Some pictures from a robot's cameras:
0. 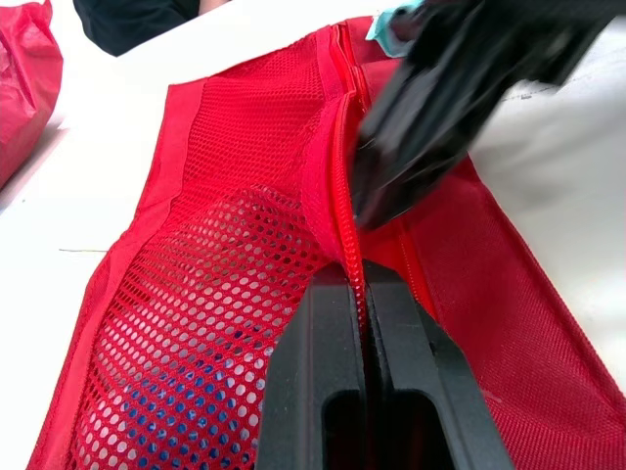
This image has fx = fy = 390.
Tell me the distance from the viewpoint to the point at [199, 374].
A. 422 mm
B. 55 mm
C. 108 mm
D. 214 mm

C

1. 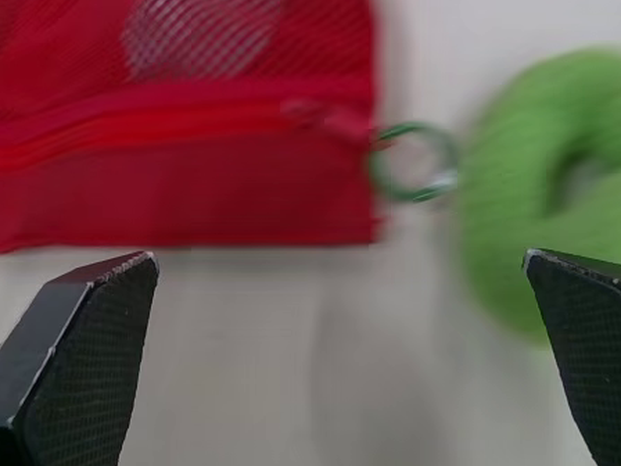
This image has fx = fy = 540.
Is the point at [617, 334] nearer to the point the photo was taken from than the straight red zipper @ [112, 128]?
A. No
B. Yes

B

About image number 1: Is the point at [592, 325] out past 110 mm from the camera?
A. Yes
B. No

B

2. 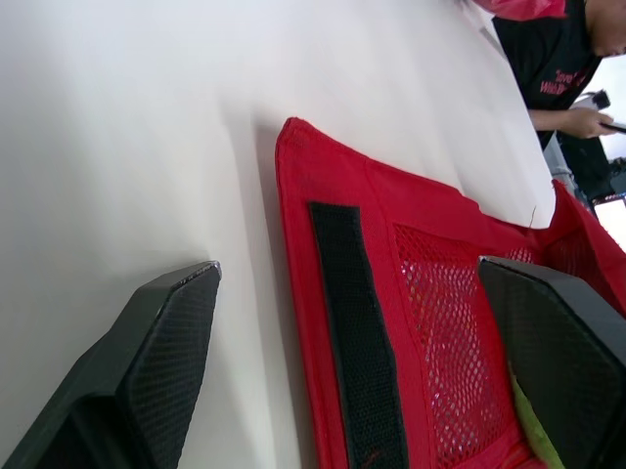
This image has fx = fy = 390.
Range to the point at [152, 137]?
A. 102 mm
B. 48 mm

A

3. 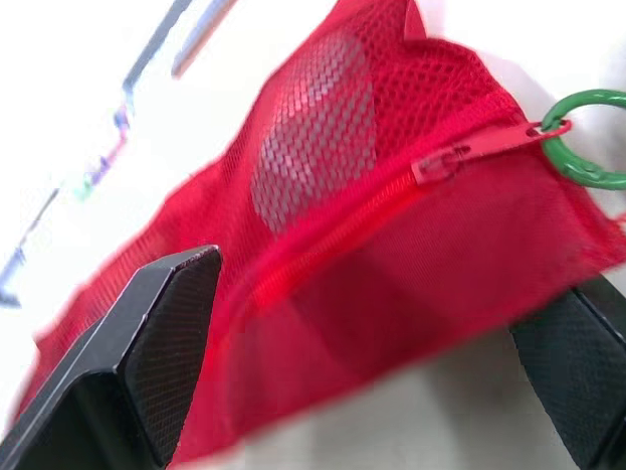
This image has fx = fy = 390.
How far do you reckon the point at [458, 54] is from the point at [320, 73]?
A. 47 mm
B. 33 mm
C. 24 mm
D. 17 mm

A

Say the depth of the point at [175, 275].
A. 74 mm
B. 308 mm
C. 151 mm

A

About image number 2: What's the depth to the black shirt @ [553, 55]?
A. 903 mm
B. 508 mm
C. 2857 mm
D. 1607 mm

A

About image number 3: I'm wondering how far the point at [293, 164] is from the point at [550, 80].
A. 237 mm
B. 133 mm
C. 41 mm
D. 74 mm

D

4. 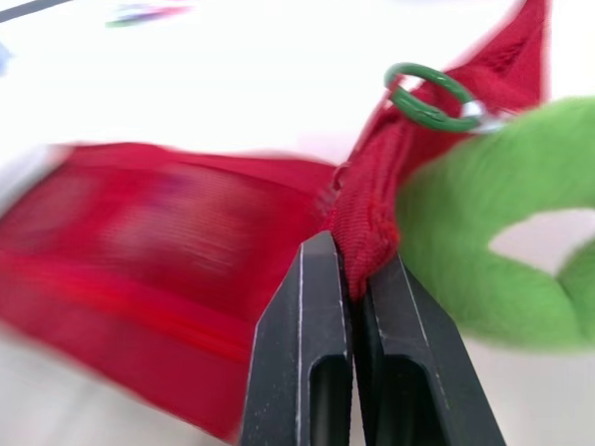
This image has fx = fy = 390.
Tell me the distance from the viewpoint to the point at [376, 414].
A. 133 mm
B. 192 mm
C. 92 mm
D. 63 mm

D

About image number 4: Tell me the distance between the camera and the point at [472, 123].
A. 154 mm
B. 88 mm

B

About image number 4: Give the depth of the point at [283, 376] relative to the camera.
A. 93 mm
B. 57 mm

B

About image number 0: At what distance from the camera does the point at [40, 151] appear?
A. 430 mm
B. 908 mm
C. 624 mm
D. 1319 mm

A

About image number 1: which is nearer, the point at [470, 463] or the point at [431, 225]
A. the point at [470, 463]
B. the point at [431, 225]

A

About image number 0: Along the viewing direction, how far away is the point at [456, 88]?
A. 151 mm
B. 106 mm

B

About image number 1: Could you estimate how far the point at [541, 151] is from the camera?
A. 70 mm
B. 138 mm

B

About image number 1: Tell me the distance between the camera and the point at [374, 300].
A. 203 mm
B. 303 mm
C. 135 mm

C

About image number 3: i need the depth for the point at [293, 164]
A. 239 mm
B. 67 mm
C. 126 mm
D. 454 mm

C

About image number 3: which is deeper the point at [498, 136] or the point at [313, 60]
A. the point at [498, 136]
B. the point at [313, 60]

B

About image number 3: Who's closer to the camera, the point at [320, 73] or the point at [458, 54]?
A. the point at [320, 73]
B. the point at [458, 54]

B

